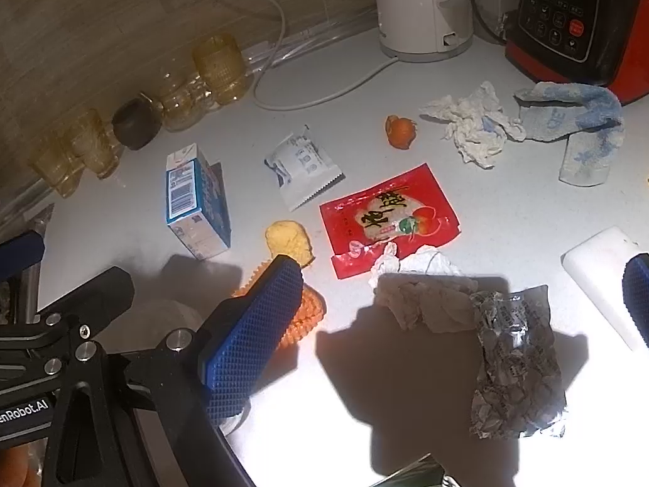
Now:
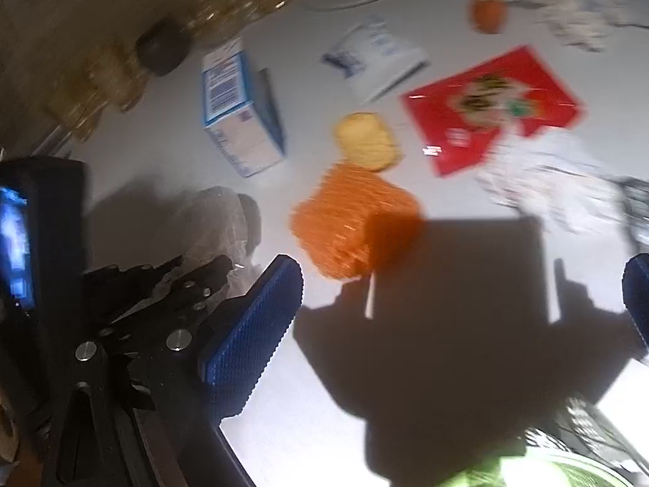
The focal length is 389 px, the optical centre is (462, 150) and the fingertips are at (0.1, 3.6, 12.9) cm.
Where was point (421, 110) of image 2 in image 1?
[333, 221]
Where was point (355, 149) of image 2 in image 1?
[281, 249]
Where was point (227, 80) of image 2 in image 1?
[184, 185]
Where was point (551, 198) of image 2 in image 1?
[414, 305]
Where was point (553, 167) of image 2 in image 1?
[417, 281]
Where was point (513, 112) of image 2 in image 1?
[402, 228]
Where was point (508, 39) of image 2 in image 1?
[414, 156]
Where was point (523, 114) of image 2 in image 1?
[409, 230]
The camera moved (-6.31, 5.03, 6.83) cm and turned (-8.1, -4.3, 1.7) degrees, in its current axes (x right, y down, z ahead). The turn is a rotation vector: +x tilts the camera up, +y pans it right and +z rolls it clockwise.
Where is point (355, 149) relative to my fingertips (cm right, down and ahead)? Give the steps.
In image 1: (281, 249)
Lens distortion: too large to triangulate
Depth ≈ 26.8 cm
Right of the camera = (x − centre x) × depth ÷ focal length = (355 − 462) × 26.8 ÷ 389 = -7.4 cm
Down from the camera = (y − centre y) × depth ÷ focal length = (149 − 150) × 26.8 ÷ 389 = -0.1 cm
Offset = (right, down, depth) − fingertips = (-7.4, -0.1, 26.8) − (0.1, 3.6, 12.9) = (-7.5, -3.7, 13.9) cm
Between the fingers? no
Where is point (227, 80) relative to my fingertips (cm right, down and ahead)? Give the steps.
In image 1: (184, 185)
Lens distortion: too large to triangulate
Depth ≈ 25.3 cm
Right of the camera ≈ -17.8 cm
Down from the camera ≈ -5.3 cm
Offset = (right, down, depth) − fingertips = (-17.8, -5.3, 25.3) − (0.1, 3.6, 12.9) = (-17.9, -8.9, 12.4) cm
Between the fingers? no
